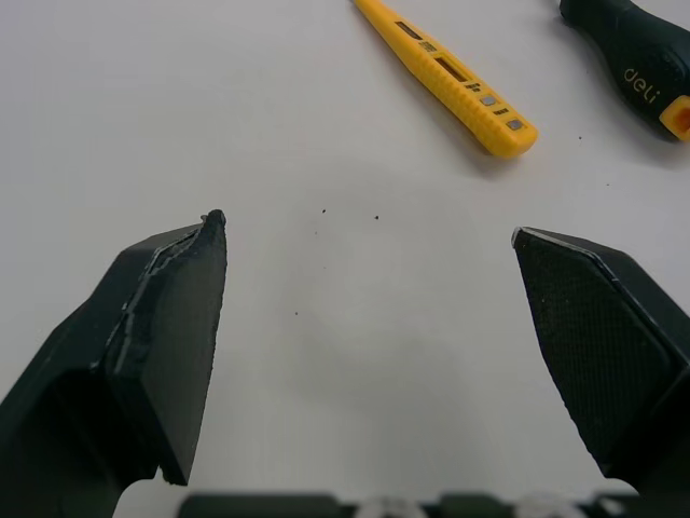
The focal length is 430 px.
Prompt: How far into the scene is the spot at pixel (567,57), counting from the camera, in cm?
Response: Roughly 19.7cm.

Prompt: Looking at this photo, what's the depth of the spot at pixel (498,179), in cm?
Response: Roughly 16.7cm.

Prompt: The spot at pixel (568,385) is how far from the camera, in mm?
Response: Roughly 78mm.

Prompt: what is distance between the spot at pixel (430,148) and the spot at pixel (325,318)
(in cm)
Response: Roughly 8.9cm.

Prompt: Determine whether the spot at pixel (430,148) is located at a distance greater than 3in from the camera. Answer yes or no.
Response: Yes.

